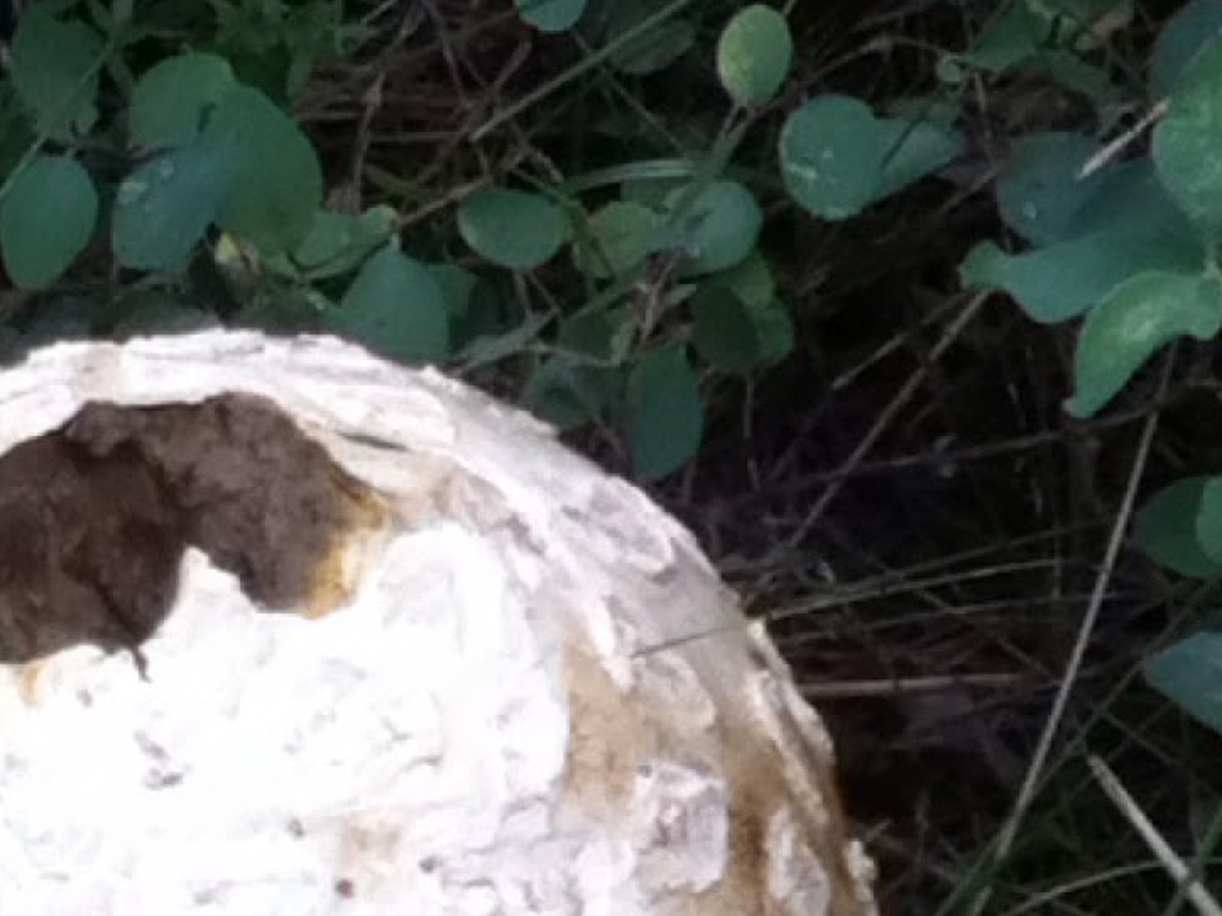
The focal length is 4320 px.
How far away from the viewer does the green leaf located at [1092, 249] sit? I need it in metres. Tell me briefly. 0.589 m from the camera.
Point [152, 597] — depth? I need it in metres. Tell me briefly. Maybe 0.541 m.
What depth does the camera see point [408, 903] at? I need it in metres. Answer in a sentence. It's 0.536 m away.
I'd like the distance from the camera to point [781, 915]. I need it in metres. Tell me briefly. About 0.573 m.
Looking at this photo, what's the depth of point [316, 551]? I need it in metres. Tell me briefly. Depth: 0.544 m.
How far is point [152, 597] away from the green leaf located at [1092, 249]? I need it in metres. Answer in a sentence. That's roughly 0.146 m.
